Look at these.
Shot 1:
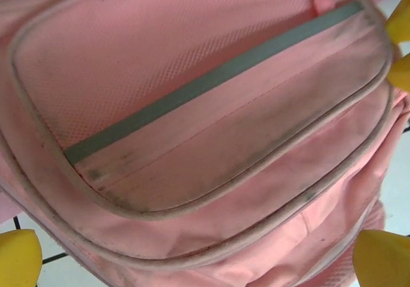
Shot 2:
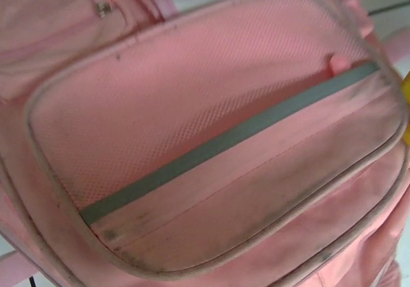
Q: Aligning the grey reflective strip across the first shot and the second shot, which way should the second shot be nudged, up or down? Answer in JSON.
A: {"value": "up"}
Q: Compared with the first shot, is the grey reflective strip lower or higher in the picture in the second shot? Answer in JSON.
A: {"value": "lower"}
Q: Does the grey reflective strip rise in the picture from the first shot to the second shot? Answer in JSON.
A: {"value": "no"}
